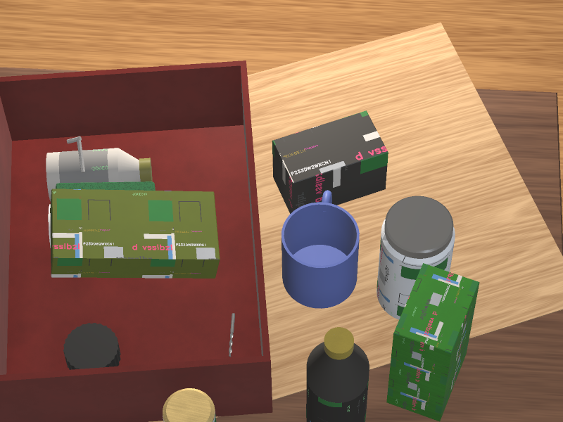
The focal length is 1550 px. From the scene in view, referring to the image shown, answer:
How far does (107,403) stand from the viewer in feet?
5.436

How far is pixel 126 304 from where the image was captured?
178.0 cm

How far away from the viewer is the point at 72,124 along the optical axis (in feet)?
6.207

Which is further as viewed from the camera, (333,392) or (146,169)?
(146,169)

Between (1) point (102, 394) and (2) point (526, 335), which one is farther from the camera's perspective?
(2) point (526, 335)

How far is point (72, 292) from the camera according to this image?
5.871 feet

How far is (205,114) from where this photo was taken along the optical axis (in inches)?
74.64

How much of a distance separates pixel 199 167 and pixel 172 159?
3.5cm

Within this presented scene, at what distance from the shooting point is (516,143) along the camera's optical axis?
190.4 cm

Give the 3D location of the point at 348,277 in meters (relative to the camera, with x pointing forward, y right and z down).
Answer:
(1.747, 0.076, 0.075)

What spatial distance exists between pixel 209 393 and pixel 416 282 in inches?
9.93

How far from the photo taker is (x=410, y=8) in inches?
115.49

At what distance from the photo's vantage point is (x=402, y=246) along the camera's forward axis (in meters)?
1.645

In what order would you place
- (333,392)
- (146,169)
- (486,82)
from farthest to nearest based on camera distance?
(486,82), (146,169), (333,392)

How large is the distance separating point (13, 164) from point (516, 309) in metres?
0.629

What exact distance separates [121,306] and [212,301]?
0.342 ft

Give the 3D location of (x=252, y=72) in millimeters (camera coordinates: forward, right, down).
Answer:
(2853, -52, -254)
